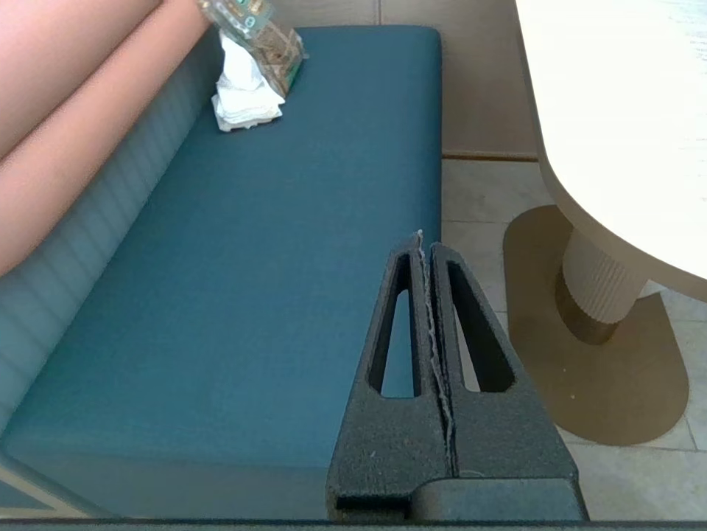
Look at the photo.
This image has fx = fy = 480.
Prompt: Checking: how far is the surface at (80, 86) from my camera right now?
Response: 67.7 cm.

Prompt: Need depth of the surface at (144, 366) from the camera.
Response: 64.9 cm.

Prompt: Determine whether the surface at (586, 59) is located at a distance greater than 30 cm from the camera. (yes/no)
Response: Yes.

